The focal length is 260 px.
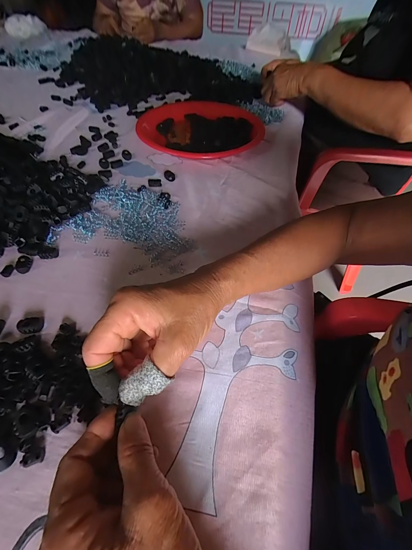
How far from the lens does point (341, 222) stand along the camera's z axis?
30.5 cm

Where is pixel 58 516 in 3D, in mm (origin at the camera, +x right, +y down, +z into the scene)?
(-77, 127, 136)

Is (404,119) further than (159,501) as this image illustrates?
Yes

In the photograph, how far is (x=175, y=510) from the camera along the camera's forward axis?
0.14 m

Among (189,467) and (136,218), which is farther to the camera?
(136,218)

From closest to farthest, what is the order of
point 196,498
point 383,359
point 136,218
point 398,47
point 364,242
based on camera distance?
1. point 196,498
2. point 383,359
3. point 364,242
4. point 136,218
5. point 398,47

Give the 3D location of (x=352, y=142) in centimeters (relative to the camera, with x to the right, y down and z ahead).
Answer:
(31.5, -28.5, 55.7)

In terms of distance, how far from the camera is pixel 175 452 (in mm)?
210

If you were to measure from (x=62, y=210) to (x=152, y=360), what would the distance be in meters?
0.29

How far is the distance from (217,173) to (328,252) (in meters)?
0.26

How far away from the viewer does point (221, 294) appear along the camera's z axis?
23.0cm

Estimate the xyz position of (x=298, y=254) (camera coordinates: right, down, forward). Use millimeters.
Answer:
(102, -22, 286)

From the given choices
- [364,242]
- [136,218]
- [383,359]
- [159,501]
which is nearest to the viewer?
[159,501]

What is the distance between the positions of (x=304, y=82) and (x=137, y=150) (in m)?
0.40

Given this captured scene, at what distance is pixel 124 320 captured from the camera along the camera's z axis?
0.19 metres

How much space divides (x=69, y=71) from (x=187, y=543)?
1026 millimetres

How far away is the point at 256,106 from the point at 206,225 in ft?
1.40

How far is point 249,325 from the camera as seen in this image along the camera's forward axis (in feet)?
0.93

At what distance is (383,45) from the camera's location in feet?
1.72

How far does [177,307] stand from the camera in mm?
205

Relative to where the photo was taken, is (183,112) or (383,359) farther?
(183,112)

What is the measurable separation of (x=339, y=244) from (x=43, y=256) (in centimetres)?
36.2

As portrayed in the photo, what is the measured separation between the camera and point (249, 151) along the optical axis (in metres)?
0.50
